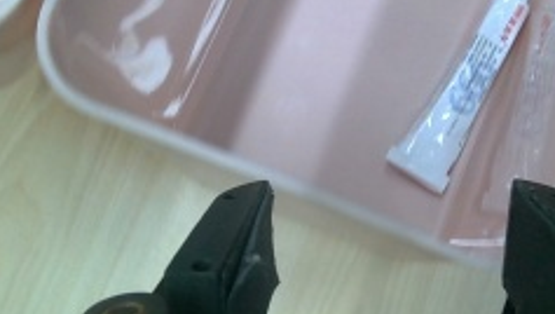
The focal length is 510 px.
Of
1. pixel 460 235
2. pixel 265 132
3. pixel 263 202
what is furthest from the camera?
pixel 265 132

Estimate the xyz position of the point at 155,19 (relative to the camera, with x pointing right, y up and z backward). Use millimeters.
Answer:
(-50, 57, -226)

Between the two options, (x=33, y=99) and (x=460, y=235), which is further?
(x=33, y=99)

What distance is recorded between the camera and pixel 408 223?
257mm

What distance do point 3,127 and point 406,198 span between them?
0.687 feet

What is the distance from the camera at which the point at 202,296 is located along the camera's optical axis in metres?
0.073

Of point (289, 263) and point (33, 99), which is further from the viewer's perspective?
point (33, 99)

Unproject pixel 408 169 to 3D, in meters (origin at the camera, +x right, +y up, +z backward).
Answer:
(0.067, -0.007, -0.254)

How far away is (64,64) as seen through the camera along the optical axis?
157mm

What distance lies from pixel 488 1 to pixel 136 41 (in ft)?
0.631

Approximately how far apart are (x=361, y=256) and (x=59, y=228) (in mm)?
152

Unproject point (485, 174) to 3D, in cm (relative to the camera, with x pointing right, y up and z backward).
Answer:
(10.9, -0.9, -25.4)

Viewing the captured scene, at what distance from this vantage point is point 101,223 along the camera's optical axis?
26.6 cm

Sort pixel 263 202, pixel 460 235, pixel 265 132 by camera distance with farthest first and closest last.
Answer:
pixel 265 132 > pixel 460 235 > pixel 263 202

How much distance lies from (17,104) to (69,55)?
139 mm

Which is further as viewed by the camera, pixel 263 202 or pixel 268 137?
pixel 268 137

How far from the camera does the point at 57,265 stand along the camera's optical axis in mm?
263

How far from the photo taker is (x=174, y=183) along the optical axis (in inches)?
10.59

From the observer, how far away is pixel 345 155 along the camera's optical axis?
0.875ft

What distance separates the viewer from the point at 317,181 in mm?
265

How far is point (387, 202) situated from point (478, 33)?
10.1 cm

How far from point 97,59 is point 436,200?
0.563 feet

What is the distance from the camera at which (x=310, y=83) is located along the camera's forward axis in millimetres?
276
